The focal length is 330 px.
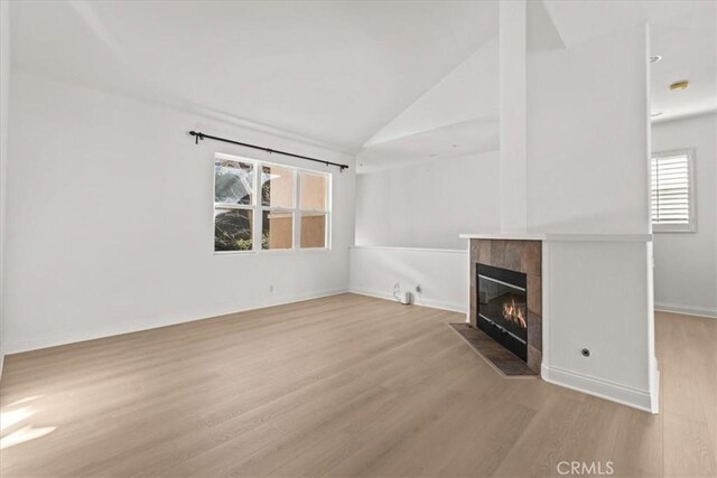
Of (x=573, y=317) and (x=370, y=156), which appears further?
(x=370, y=156)

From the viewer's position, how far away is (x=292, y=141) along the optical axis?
524 centimetres

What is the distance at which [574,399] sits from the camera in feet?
7.04

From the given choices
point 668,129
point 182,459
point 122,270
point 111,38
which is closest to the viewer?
point 182,459

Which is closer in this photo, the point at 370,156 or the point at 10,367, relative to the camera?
the point at 10,367

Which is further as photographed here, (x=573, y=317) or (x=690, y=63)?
(x=690, y=63)

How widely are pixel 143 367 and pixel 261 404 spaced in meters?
1.26

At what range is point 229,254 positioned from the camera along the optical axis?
450 centimetres

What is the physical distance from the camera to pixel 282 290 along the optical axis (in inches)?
202

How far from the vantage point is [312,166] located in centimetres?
558

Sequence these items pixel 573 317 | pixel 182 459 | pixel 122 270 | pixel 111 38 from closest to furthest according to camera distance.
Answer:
1. pixel 182 459
2. pixel 573 317
3. pixel 111 38
4. pixel 122 270

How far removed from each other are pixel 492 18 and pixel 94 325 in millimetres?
5349

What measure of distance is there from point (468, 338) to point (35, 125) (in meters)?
4.58

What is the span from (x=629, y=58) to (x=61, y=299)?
522 cm

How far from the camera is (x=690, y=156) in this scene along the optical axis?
4.57m

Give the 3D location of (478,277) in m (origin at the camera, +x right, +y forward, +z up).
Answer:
(1.36, 3.76, -0.43)

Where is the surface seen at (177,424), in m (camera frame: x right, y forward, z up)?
(-0.99, 1.83, -1.02)

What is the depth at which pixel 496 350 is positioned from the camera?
299cm

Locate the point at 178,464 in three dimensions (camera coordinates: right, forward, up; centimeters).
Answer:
(-81, 151, -102)

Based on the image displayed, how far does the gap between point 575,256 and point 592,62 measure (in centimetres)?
154

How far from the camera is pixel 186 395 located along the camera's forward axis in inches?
85.4

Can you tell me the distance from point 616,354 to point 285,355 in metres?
2.45

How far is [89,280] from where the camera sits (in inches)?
132
